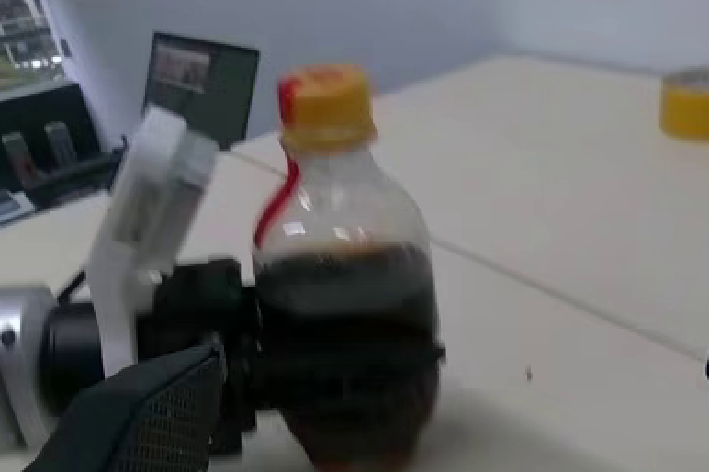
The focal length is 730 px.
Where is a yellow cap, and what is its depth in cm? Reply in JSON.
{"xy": [326, 111], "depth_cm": 23.5}
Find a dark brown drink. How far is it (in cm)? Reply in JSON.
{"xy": [342, 294], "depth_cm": 24.8}
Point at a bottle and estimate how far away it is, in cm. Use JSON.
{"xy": [342, 245], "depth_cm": 24.5}
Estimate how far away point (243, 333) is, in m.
0.252
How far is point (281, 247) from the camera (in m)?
0.247
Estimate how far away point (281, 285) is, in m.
0.249
